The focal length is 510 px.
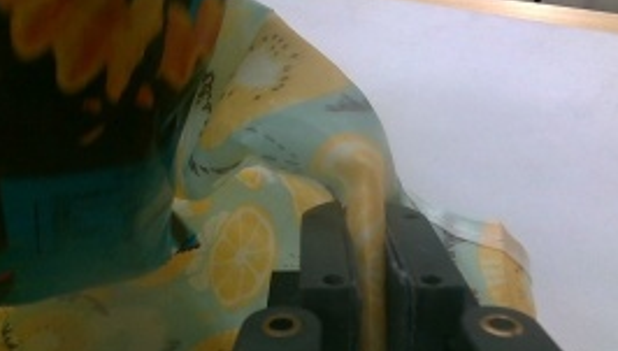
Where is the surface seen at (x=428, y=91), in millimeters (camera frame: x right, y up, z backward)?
(80, 55, -339)

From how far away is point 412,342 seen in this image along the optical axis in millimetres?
79

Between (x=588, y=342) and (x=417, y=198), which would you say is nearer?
(x=588, y=342)

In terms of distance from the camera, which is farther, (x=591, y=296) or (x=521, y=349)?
(x=591, y=296)

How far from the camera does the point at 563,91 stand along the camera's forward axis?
0.999 ft

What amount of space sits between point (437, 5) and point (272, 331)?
1.345ft

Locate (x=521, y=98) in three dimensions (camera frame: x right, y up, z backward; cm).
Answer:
(13.0, 4.6, -30.9)

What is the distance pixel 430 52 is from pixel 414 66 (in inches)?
0.79

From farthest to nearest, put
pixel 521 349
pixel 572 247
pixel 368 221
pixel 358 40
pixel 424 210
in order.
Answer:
pixel 358 40, pixel 424 210, pixel 572 247, pixel 368 221, pixel 521 349

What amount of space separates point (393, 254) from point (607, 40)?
1.044ft

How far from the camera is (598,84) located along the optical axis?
0.988ft

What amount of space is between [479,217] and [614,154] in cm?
7.9

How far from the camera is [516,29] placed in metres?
0.372

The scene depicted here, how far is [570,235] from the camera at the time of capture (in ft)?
0.742

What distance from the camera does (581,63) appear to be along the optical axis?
32.1 centimetres

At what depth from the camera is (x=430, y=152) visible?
0.293 m

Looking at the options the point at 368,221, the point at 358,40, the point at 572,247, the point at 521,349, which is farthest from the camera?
the point at 358,40

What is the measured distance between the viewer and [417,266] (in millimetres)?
85

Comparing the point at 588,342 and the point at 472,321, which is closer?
the point at 472,321

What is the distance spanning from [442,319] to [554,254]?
0.168m

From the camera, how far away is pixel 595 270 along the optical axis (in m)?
0.210

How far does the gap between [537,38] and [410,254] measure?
1.058 ft

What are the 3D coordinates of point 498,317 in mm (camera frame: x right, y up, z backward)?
(28, -21, -73)
